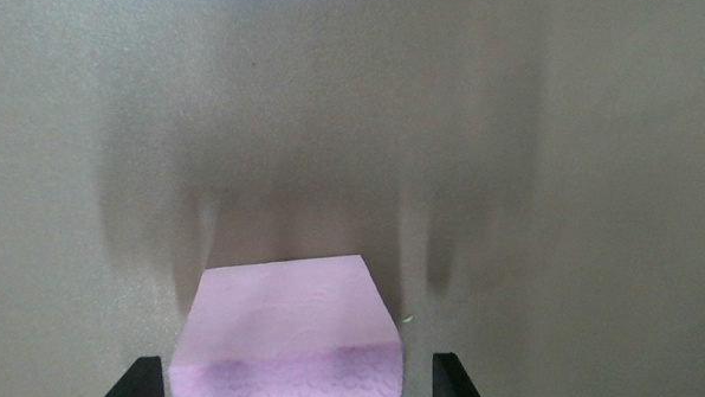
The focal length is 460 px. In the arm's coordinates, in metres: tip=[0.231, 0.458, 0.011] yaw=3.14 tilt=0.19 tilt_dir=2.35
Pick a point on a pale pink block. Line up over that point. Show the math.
Pale pink block: pixel (285, 371)
Where the gripper would land: (299, 359)
Offset right in the image ≈ -0.006 m
Offset up in the image ≈ 0.028 m (measured parallel to the ground, though from here the point appears below the landing spot)
Image right, in the arm's axes = (cos(yaw), sin(yaw)) = (cos(3.14), sin(3.14)) = (-1.000, 0.002)
Image up, in the arm's axes = (-sin(yaw), cos(yaw)) = (-0.002, -1.000)
Move = offset right × image right + offset up × image up = -0.006 × (-1.000, 0.002) + 0.028 × (-0.002, -1.000) = (0.006, -0.028) m
New position = tip + move = (0.231, 0.458) + (0.006, -0.028) = (0.237, 0.430) m
Distance to move = √(0.006² + (-0.028)²) = 0.029 m
Lined up before moving (within 0.02 m)? 0.029 ≥ 0.02, so no
